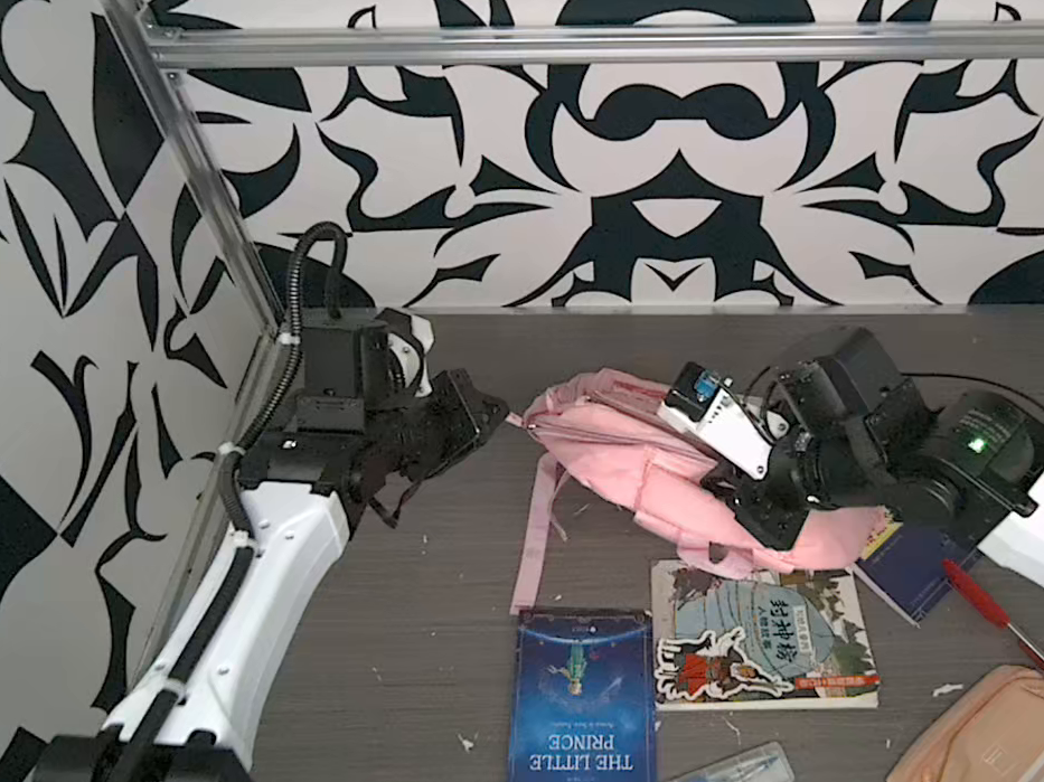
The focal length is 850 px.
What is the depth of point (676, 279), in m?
1.251
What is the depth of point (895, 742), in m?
0.851
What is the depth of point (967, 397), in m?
0.510
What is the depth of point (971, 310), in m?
1.286
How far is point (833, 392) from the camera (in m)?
0.529
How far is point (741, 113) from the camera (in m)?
1.052
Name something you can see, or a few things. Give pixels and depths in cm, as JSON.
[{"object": "aluminium frame crossbar", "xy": [162, 46], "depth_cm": 94.7}, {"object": "peach pink pencil case", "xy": [979, 759], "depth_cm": 82.9}]
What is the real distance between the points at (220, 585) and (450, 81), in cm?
71.9
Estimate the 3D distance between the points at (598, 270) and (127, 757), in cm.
92.5
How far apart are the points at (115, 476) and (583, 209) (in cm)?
64.8
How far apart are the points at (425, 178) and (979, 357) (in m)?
0.814
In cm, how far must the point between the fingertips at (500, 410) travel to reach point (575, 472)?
12.8
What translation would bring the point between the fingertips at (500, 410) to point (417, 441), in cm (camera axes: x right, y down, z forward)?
-4.7, 2.4, -12.9
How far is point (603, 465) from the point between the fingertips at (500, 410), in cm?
15.0
